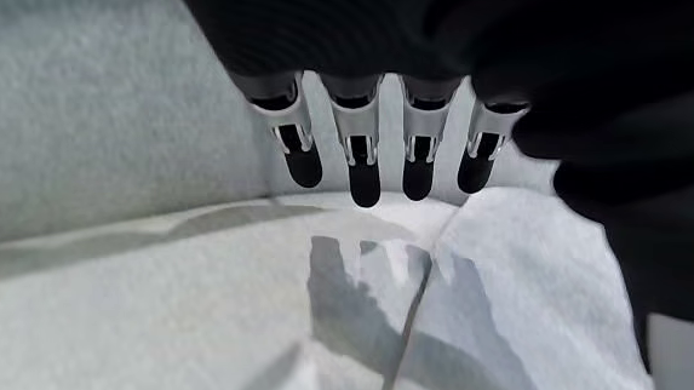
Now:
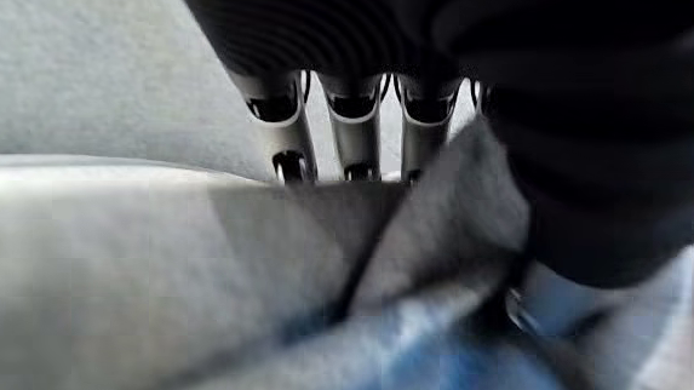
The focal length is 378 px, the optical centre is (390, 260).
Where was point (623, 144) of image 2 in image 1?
on the gripper
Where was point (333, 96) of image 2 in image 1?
on the gripper
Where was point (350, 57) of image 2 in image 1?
on the gripper
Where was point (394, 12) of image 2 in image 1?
on the gripper
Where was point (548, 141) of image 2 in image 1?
on the gripper
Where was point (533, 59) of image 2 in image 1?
on the gripper
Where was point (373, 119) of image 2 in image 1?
on the gripper
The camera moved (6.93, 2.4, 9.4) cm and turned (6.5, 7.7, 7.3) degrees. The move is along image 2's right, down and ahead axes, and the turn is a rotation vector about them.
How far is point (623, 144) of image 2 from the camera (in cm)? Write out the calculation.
Match in image 1: it moves with the camera, so can't triangulate
Depth by eye ≈ 4.5 cm
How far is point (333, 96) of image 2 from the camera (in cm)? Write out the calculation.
Match in image 1: it moves with the camera, so can't triangulate
Depth by eye ≈ 9.1 cm
